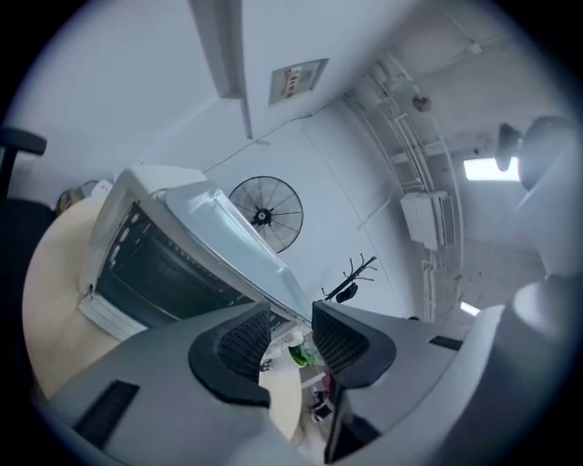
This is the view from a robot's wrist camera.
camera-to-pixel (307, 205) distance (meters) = 1.8
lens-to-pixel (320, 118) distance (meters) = 1.6
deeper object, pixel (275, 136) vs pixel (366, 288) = pixel (366, 288)
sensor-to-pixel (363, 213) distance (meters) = 1.9
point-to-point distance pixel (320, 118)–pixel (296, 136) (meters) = 0.5
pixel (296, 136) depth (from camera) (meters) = 1.6
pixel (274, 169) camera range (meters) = 1.6
